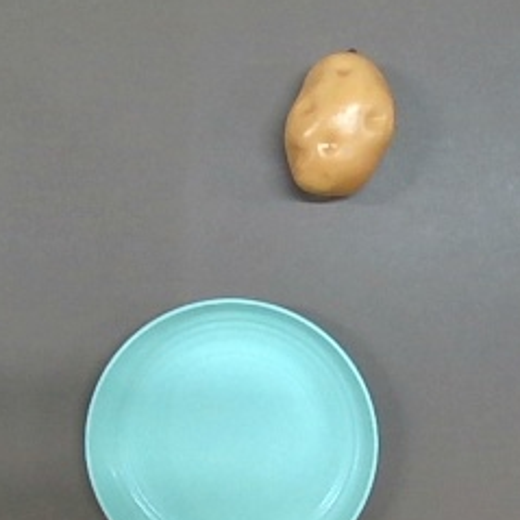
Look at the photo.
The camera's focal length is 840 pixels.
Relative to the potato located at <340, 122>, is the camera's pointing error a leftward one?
yes
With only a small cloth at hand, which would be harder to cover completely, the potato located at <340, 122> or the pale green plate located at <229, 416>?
the pale green plate
